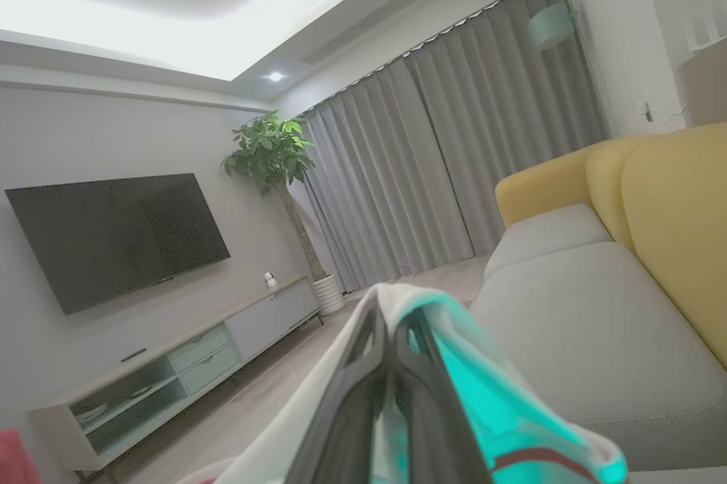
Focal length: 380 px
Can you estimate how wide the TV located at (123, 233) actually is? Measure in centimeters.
73.1 cm.

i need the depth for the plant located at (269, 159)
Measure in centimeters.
350.8 cm.

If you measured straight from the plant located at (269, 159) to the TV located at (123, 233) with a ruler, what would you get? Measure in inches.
58.2 in.

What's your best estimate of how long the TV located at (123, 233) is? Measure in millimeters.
1200 mm.

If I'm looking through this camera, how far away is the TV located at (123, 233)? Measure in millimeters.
2449 mm.

